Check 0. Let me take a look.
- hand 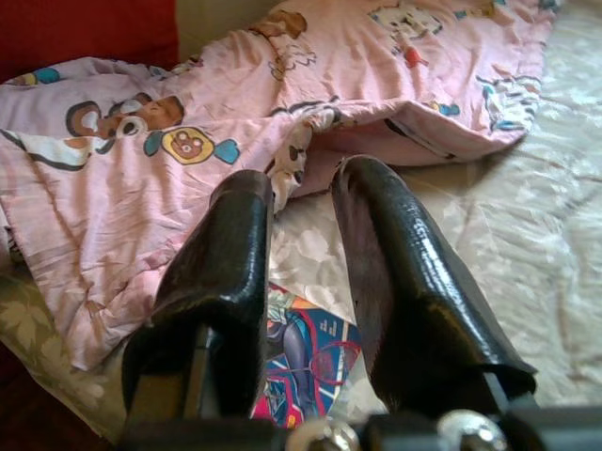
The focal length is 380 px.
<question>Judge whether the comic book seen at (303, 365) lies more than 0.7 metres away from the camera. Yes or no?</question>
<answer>No.</answer>
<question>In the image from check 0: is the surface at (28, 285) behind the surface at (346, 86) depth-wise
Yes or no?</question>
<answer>No.</answer>
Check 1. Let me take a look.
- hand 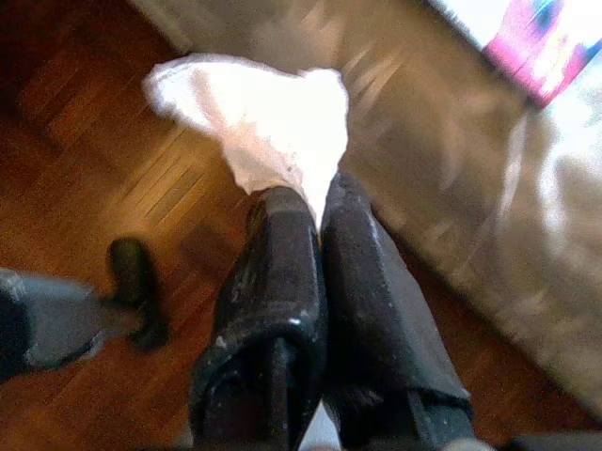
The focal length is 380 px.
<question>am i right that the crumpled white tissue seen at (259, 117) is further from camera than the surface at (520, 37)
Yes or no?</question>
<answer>No.</answer>
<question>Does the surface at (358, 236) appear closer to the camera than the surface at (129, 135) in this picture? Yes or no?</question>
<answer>Yes.</answer>
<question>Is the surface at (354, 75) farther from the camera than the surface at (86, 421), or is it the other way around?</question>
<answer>The surface at (86, 421).</answer>
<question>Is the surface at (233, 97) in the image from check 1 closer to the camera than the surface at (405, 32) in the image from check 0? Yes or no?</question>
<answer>Yes.</answer>
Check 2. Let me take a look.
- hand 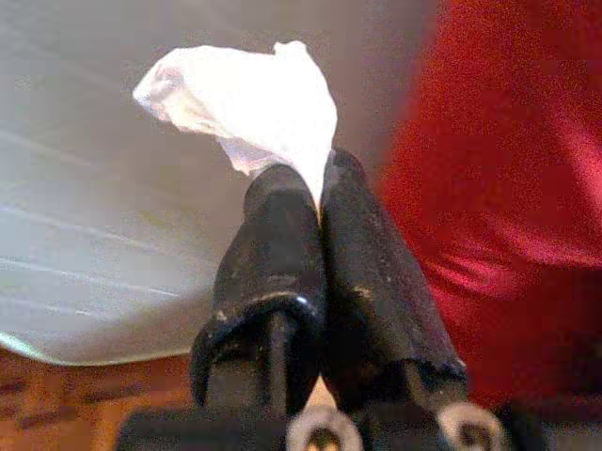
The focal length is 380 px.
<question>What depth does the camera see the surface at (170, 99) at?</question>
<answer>0.088 metres.</answer>
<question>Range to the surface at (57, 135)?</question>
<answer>0.352 metres.</answer>
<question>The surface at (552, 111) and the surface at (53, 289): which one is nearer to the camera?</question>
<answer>The surface at (552, 111).</answer>
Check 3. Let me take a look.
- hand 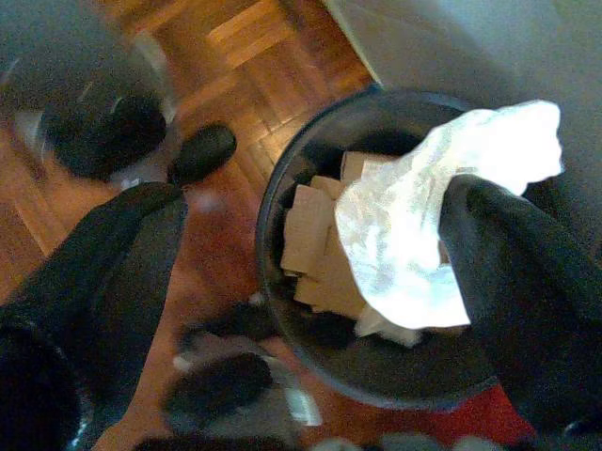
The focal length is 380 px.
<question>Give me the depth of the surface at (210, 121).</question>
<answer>0.634 metres.</answer>
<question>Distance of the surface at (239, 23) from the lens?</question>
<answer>0.631 metres.</answer>
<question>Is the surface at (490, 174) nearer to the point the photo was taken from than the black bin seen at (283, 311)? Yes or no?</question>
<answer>Yes.</answer>
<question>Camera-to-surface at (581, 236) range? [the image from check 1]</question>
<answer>0.221 metres.</answer>
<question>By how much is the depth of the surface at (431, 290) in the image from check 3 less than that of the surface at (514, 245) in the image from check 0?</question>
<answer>0.348 metres.</answer>
